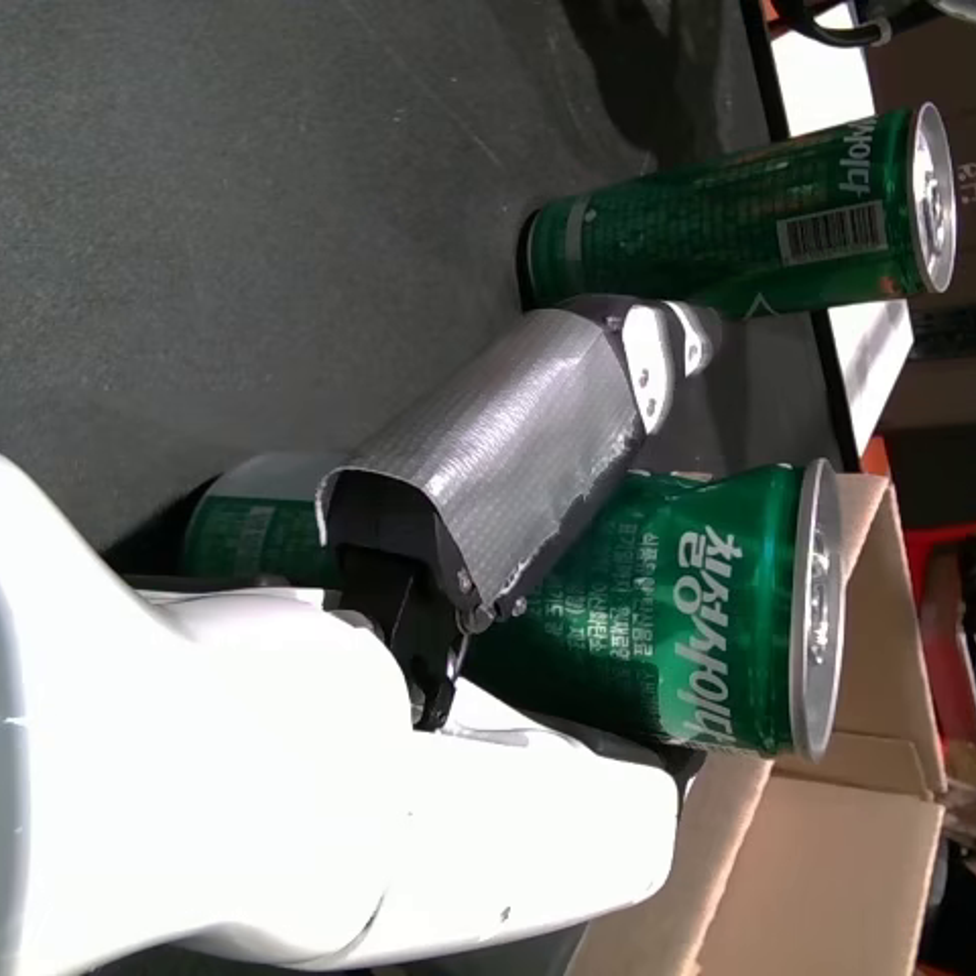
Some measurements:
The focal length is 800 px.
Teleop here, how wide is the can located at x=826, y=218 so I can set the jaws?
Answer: 4.7 centimeters
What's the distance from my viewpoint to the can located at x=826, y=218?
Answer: 21.0 centimeters
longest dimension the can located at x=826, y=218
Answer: 13.2 centimeters
